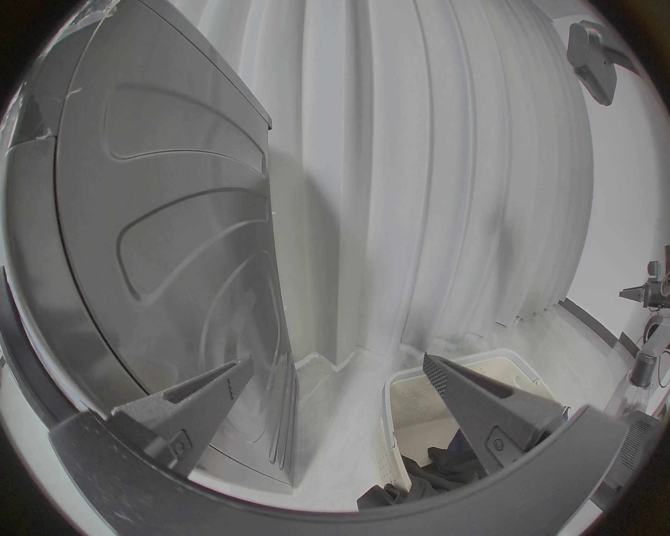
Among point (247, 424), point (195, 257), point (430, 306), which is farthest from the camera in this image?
point (430, 306)

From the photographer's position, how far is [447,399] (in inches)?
2.74

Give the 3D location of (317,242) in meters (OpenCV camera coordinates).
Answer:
(-0.053, -0.078, 0.542)

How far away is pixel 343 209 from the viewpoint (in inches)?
18.01

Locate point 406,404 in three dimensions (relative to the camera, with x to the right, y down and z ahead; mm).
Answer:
(178, 338, 368)

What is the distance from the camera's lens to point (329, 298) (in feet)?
1.93

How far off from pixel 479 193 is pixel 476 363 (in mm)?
576

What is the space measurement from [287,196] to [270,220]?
15.5 cm

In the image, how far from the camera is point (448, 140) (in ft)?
1.45

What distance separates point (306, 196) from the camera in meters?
0.51

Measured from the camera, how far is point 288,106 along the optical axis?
0.38 m

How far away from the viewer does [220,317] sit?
159 mm

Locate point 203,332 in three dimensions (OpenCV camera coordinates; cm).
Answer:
(-11.1, 5.5, 12.9)

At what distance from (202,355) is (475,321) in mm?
1085

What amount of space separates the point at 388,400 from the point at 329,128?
24.10 inches

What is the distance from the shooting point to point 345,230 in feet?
1.59

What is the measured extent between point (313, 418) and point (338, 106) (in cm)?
92.1

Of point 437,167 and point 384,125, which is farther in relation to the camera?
point 437,167

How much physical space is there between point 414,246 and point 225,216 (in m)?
0.50

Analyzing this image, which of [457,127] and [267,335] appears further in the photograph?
[457,127]

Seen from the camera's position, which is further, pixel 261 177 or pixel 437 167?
pixel 437 167

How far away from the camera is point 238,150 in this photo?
7.43 inches

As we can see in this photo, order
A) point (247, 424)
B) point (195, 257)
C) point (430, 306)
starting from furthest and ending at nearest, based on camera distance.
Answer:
1. point (430, 306)
2. point (247, 424)
3. point (195, 257)
